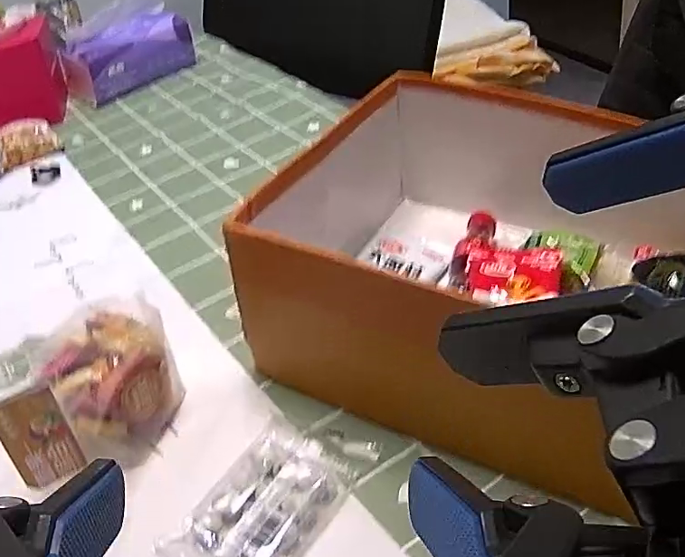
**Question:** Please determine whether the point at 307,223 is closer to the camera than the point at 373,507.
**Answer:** no

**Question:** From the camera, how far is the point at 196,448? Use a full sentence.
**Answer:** The camera sees the point at 196,448 at a depth of 15.1 inches.

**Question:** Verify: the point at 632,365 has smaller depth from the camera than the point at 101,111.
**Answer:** yes

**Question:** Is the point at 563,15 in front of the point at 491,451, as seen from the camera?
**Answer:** no

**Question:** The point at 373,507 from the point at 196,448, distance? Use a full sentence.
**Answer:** The distance separating the point at 373,507 and the point at 196,448 is roughly 4.4 inches.

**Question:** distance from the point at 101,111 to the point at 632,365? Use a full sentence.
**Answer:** Taking depth into account, the point at 101,111 and the point at 632,365 are 31.0 inches apart.

